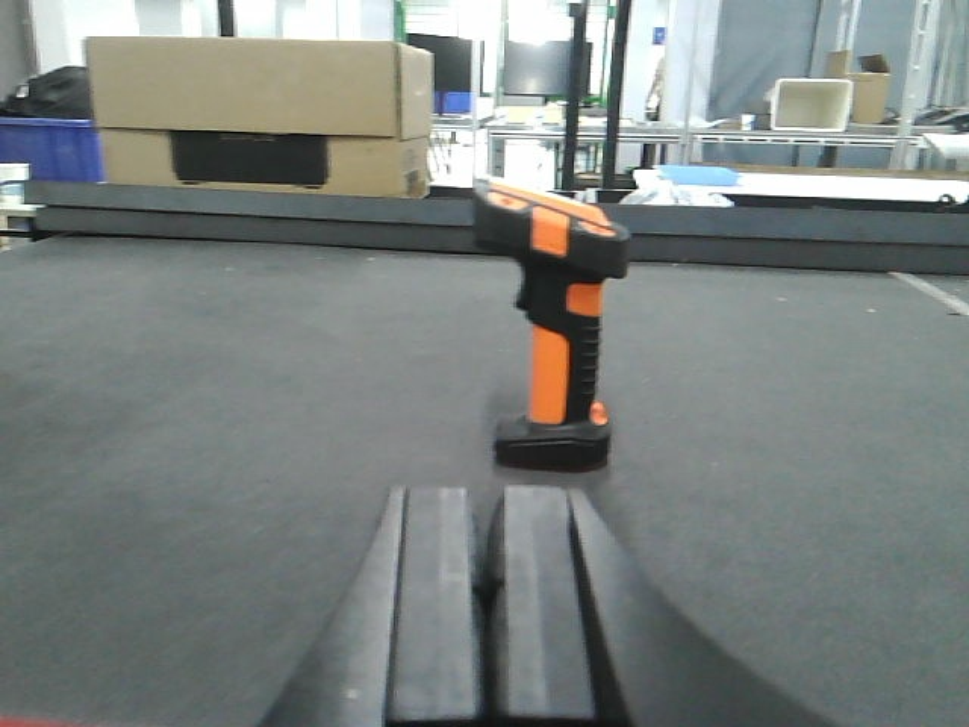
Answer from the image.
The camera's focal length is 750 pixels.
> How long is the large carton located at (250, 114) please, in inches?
about 20.5 inches
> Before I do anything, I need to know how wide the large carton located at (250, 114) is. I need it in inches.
about 8.6 inches
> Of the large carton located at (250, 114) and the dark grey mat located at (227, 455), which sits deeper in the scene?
the large carton
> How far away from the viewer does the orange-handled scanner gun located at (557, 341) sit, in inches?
about 18.7 inches
